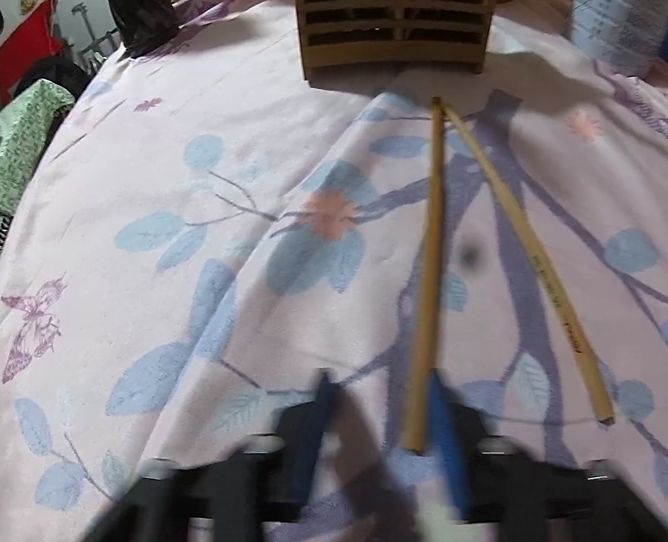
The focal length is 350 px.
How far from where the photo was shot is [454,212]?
0.163 m

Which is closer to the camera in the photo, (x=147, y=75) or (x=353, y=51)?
(x=353, y=51)

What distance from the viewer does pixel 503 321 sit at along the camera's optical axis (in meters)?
0.132

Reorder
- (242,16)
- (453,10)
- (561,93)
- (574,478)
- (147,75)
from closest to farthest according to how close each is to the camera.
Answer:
(574,478) < (453,10) < (561,93) < (147,75) < (242,16)

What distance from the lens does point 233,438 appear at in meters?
0.119

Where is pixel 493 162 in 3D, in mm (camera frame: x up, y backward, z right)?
(64, -179, 89)

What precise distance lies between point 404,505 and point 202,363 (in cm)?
9.5

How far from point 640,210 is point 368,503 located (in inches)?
8.71

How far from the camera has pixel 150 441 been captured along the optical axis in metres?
0.120

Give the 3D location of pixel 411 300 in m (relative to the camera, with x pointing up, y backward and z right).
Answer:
(-0.012, -0.141, 0.031)

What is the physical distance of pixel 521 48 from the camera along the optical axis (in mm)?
252

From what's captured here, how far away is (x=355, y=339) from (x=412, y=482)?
59 mm

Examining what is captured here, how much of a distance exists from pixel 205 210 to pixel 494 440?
169 mm

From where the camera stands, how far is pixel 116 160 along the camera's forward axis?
0.218 meters

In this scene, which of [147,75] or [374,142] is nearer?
[374,142]

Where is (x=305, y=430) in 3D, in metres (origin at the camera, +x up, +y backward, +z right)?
(-0.041, -0.085, -0.008)

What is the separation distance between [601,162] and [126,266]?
296mm

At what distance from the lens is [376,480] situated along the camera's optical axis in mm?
107

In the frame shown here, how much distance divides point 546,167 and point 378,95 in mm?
119

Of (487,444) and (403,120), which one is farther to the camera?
(403,120)

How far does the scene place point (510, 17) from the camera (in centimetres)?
30.7

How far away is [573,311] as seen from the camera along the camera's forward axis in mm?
129

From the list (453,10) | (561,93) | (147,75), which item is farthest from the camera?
(147,75)
